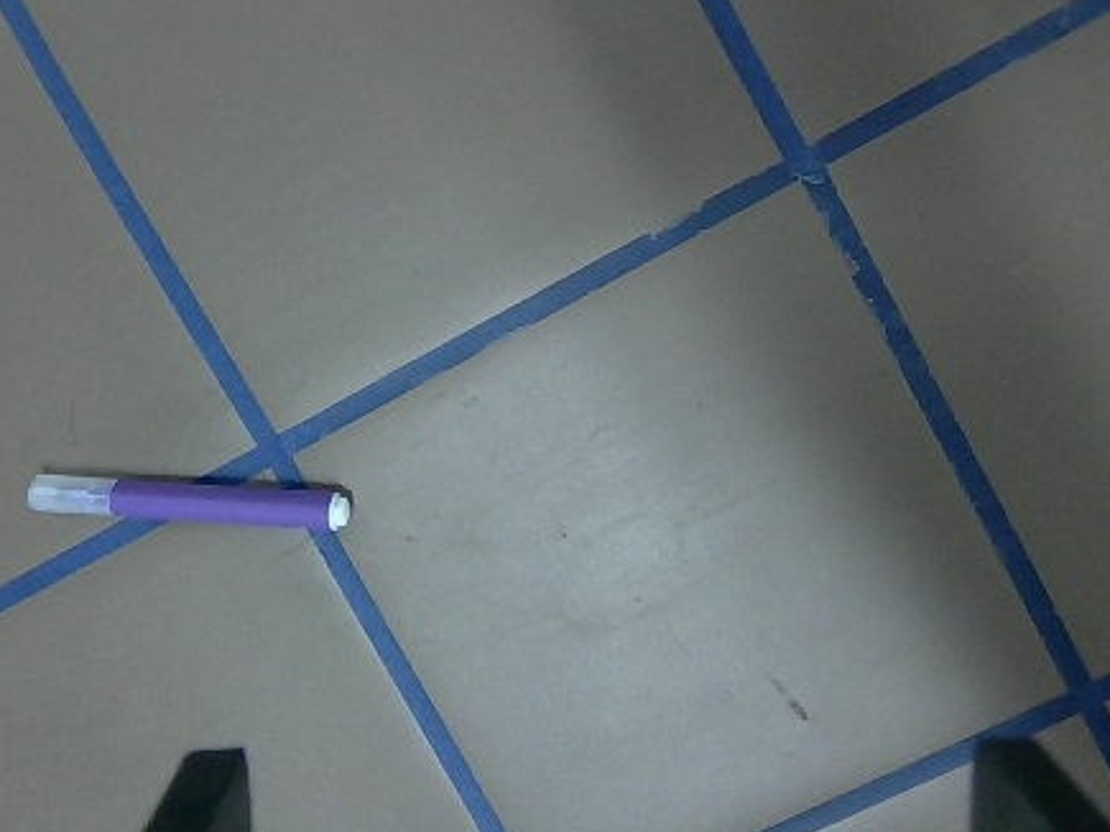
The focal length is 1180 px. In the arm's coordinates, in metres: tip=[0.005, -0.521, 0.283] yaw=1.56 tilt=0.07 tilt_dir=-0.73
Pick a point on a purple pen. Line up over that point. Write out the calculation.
Purple pen: at (54, 493)
Going straight down, the gripper lands at: (580, 376)
Offset right in the image: about -0.203 m
Offset up in the image: about -0.046 m
Image right, in the arm's axes = (cos(yaw), sin(yaw)) = (cos(1.56), sin(1.56)) = (0.011, 1.000)
Image up, in the arm's axes = (-sin(yaw), cos(yaw)) = (-1.000, 0.011)
Move = offset right * image right + offset up * image up = -0.203 * (0.011, 1.000) + (-0.046) * (-1.000, 0.011) = (0.044, -0.204) m
New position = tip + move = (0.005, -0.521) + (0.044, -0.204) = (0.049, -0.725) m
Distance to move = sqrt(0.044^2 + (-0.204)^2) = 0.209 m
Lined up already (within 0.02 m)? 0.209 >= 0.02, so no
